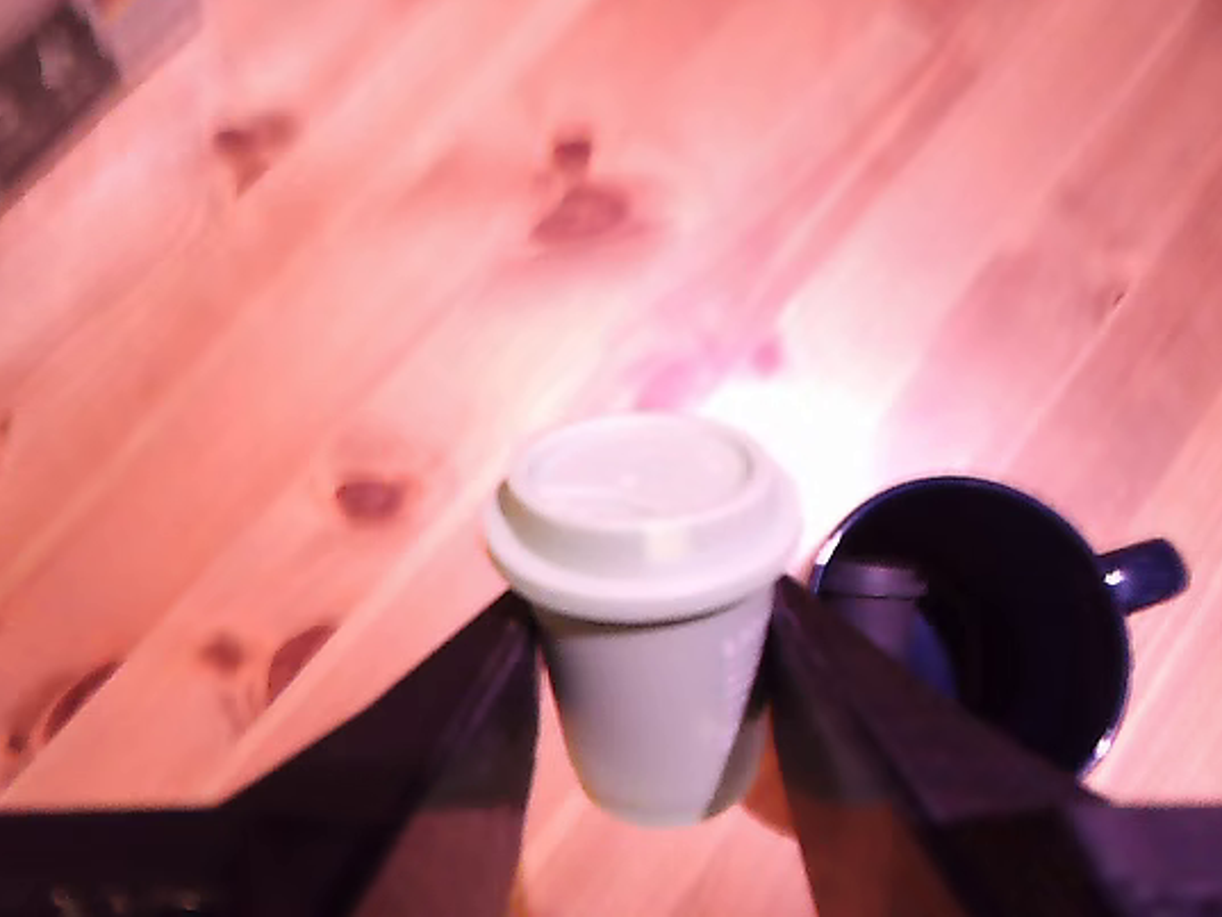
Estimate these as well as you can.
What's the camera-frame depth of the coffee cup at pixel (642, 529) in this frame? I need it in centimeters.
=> From where the picture was taken, the coffee cup at pixel (642, 529) is about 10.1 centimeters away.
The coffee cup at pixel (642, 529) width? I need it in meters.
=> The real-world width of the coffee cup at pixel (642, 529) is close to 0.030 meters.
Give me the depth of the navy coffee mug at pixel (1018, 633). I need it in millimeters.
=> Along the camera's viewing axis, the navy coffee mug at pixel (1018, 633) is 304 millimeters out.
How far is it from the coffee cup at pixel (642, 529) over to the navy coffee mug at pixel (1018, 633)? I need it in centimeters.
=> The distance of the coffee cup at pixel (642, 529) from the navy coffee mug at pixel (1018, 633) is about 24.3 centimeters.
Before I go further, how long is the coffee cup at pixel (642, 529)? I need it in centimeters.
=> The estimate for the length of the coffee cup at pixel (642, 529) is 4.8 centimeters.
